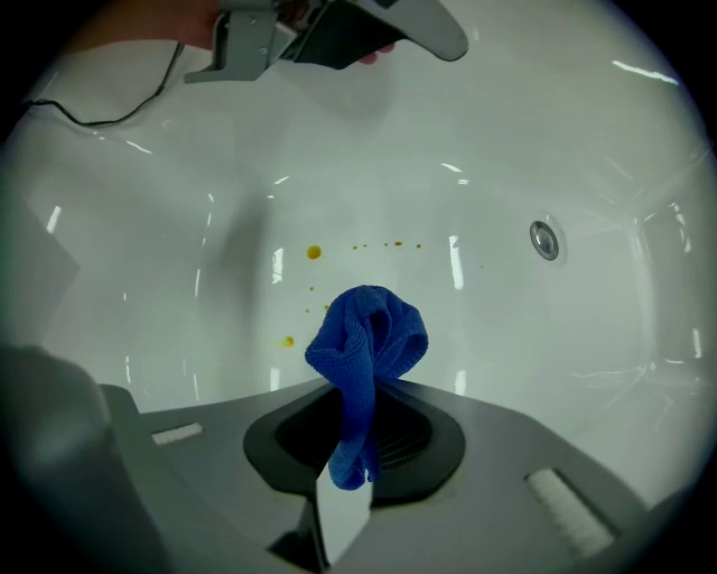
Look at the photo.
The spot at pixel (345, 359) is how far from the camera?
61mm

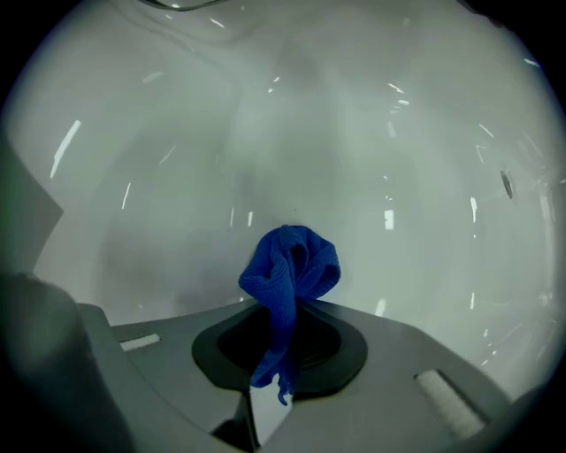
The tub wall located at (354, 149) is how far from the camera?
125mm

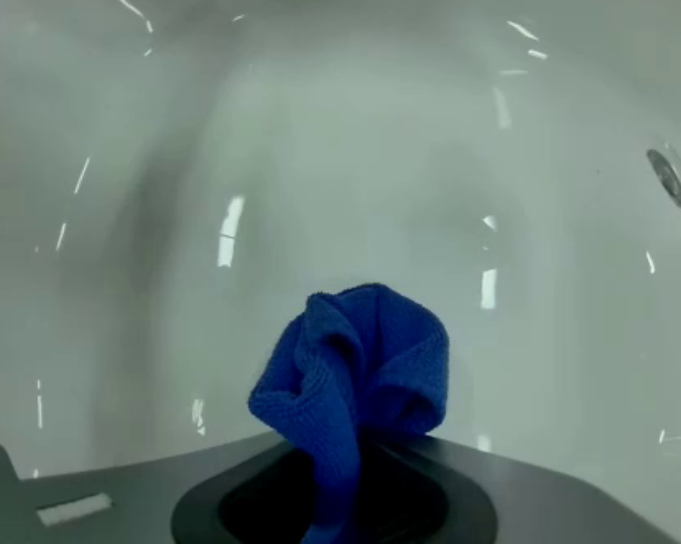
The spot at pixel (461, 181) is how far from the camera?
135mm

